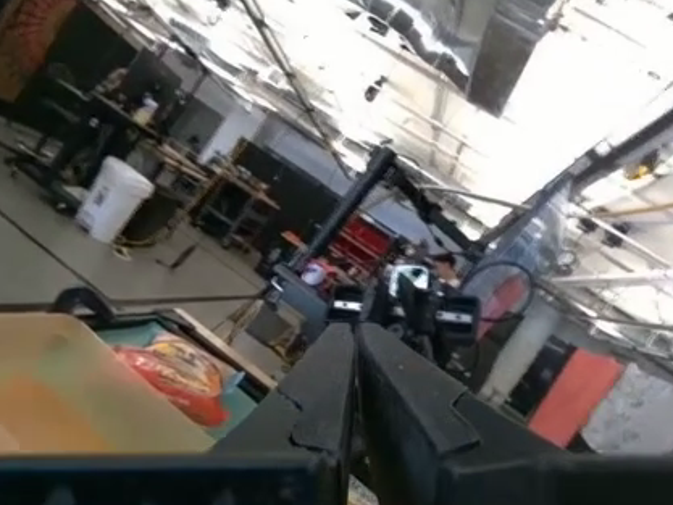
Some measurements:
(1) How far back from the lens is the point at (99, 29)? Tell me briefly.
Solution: Approximately 4.66 meters.
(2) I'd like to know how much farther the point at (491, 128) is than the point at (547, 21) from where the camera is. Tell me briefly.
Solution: Close to 1.35 meters.
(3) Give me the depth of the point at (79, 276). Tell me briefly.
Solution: Roughly 3.10 meters from the viewpoint.
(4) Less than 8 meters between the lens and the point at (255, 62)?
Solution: Yes
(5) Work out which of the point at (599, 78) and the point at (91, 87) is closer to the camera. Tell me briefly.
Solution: The point at (599, 78), by the look of it.
